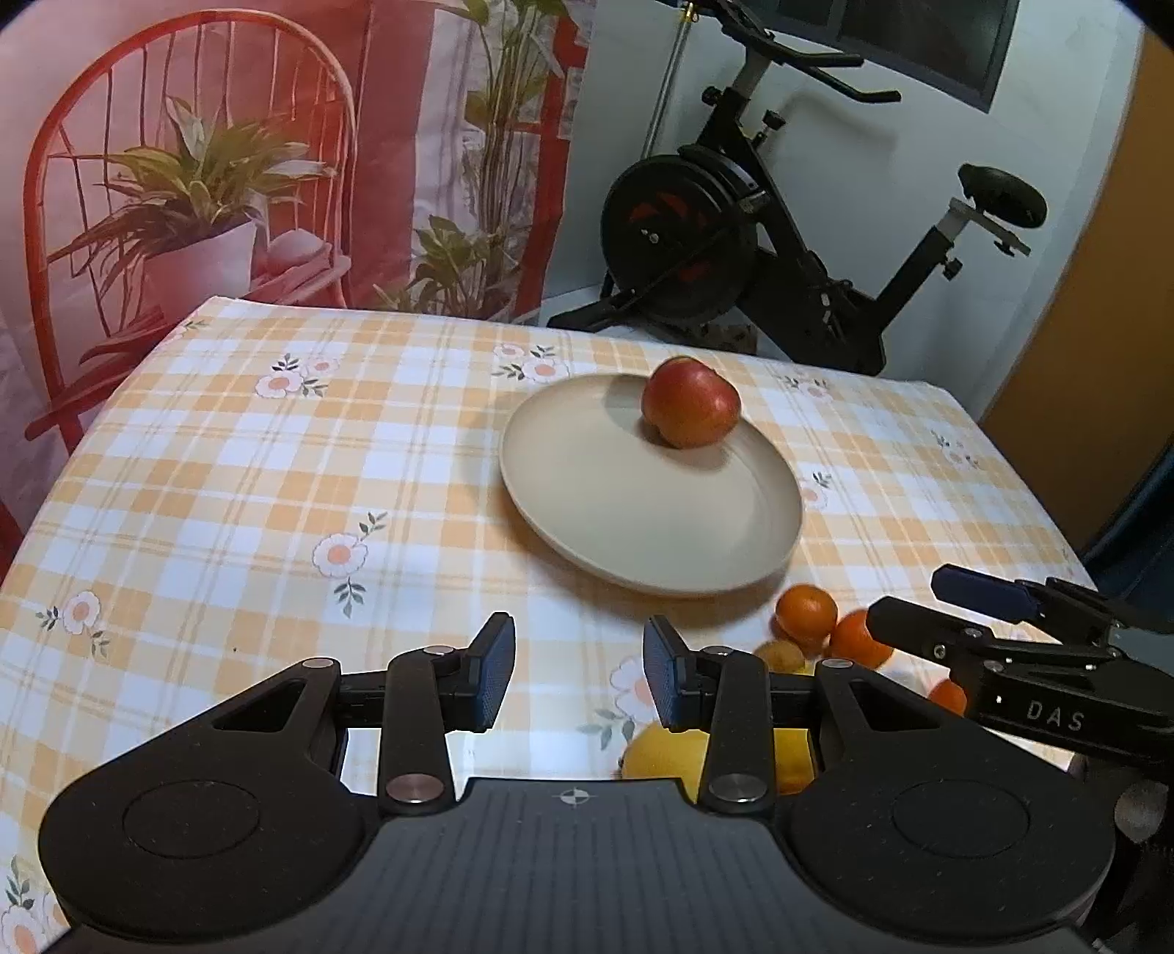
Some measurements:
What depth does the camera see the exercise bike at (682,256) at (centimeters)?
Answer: ~130.2 cm.
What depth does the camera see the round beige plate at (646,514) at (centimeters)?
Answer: ~33.8 cm.
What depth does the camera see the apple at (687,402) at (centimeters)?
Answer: ~35.4 cm.
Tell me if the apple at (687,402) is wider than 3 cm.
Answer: Yes.
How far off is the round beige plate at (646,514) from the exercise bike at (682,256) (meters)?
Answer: ~1.175 m.
